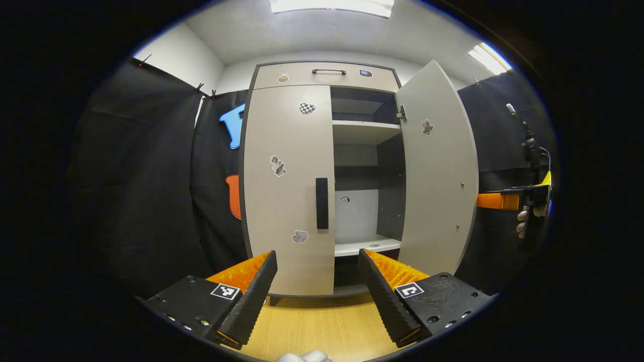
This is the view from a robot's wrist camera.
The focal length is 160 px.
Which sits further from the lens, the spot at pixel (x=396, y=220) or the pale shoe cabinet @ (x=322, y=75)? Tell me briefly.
I think the spot at pixel (x=396, y=220).
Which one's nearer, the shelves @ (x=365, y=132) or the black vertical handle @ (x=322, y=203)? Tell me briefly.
It's the black vertical handle.
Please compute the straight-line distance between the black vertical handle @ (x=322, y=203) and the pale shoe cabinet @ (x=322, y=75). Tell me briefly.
Roughly 46.0 cm.
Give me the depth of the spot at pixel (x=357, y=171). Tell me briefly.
71.0 cm.
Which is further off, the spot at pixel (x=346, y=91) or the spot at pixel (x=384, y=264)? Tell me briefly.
The spot at pixel (x=346, y=91) is further.
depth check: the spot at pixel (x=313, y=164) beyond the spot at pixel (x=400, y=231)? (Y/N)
N
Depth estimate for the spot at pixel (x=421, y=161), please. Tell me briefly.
Depth: 35.5 cm.
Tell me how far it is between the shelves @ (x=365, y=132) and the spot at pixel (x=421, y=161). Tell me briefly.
approx 22.7 cm
